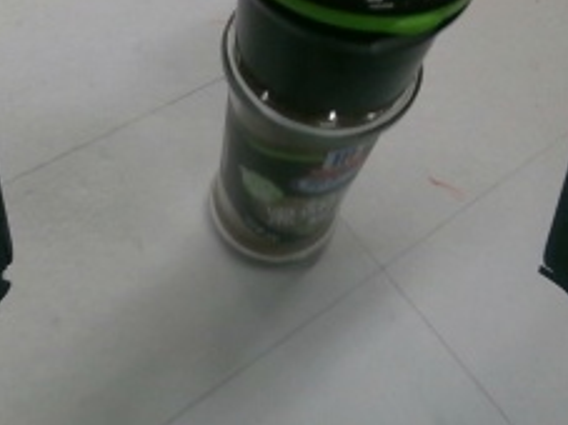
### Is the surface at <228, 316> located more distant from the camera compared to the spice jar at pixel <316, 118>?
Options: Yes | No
Yes

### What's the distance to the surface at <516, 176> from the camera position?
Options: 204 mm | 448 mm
204 mm

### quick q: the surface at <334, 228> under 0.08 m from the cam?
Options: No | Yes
No

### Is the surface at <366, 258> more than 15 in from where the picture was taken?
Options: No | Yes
No

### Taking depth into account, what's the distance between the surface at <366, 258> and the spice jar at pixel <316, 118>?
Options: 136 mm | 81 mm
81 mm

